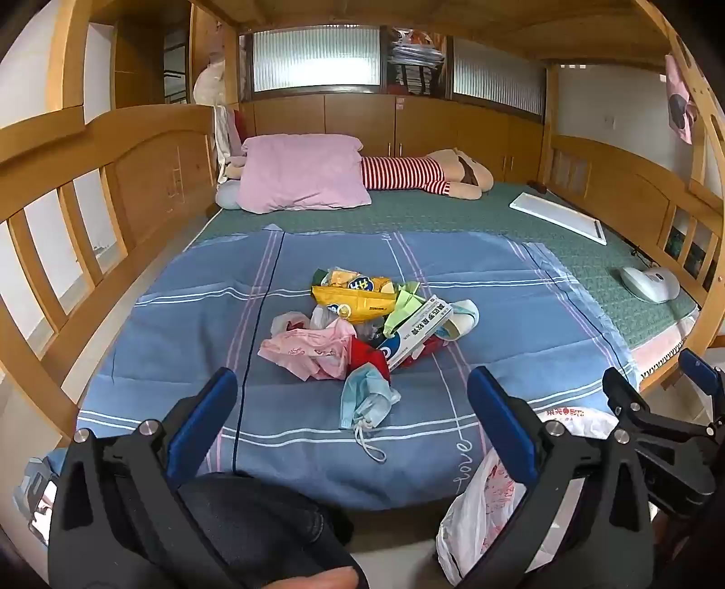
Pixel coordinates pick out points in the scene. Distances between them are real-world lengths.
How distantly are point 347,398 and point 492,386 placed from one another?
10.38 inches

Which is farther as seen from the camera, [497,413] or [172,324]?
[172,324]

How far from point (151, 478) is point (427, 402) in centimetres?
34.9

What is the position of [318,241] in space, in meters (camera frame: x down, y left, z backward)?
(-0.136, 0.088, -0.741)

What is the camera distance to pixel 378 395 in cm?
30.3

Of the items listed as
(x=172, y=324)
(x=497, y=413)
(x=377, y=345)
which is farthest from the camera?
(x=172, y=324)

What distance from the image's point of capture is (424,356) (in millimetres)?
408

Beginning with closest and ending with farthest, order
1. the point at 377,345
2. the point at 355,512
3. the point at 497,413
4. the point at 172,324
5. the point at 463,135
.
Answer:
the point at 497,413 → the point at 355,512 → the point at 377,345 → the point at 172,324 → the point at 463,135

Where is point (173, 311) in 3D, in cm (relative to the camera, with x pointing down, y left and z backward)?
(4.0, 36.5, -48.8)

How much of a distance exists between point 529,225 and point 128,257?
1305 mm

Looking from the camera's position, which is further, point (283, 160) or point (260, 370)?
point (283, 160)

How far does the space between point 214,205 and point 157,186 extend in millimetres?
420

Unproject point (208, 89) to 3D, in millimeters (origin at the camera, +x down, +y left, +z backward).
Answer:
(-1076, 758, -1039)

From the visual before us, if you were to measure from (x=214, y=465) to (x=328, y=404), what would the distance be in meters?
0.168

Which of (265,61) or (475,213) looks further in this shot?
(265,61)

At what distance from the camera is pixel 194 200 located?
2.831 ft

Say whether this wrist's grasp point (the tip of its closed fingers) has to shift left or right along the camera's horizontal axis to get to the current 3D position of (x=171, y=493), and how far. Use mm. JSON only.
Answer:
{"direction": "left", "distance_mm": 42}

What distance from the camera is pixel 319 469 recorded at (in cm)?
27.0

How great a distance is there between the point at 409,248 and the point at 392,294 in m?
0.379

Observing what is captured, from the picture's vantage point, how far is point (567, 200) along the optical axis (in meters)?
1.279

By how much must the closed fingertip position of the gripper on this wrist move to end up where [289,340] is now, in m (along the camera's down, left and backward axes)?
(0.027, 0.079, -0.216)

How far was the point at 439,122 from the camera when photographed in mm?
1319

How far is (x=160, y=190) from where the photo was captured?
0.640m

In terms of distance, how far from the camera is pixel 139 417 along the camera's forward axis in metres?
0.289

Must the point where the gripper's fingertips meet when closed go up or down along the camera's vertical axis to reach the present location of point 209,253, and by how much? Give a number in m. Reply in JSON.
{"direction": "up", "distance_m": 0.137}

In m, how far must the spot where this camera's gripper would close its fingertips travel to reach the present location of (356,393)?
0.211

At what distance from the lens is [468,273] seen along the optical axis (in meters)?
0.604
